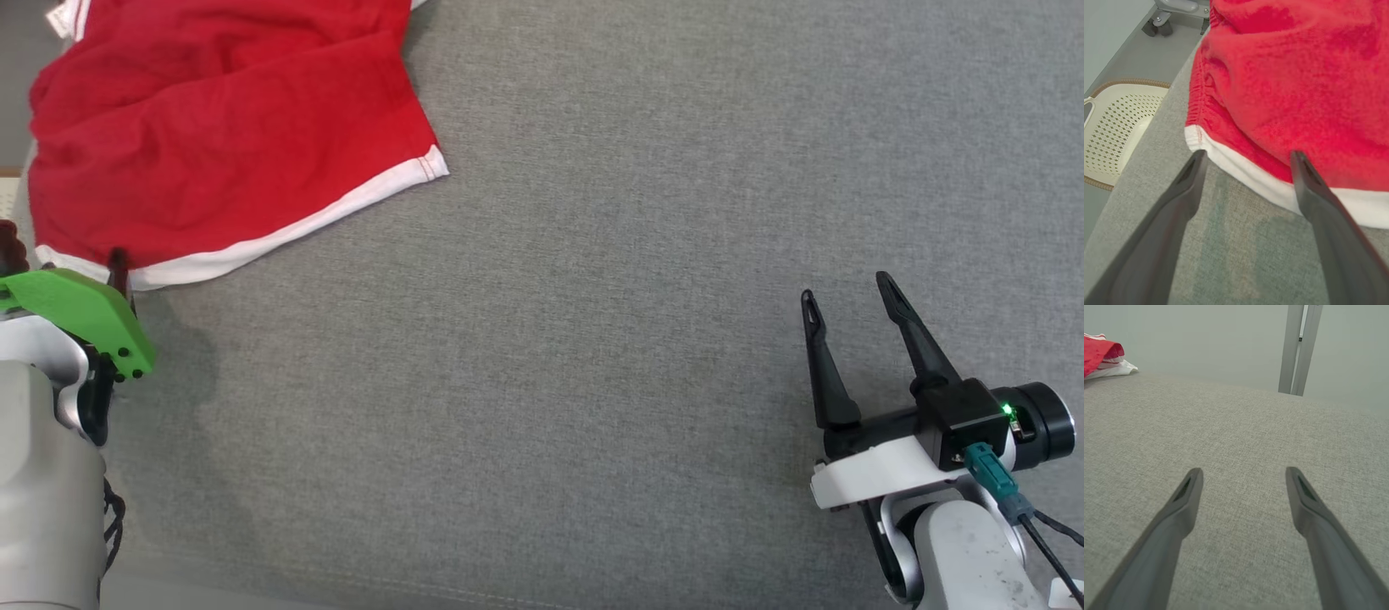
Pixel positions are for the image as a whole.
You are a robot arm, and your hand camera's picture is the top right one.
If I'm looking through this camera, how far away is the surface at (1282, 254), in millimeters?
116 mm
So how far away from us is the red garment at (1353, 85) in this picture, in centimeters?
10.3 cm
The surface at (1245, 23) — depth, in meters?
0.120 m
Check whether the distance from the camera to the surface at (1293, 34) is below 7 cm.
no
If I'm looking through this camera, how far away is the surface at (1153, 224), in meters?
0.067 m
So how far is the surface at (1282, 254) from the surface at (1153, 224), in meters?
0.079 m
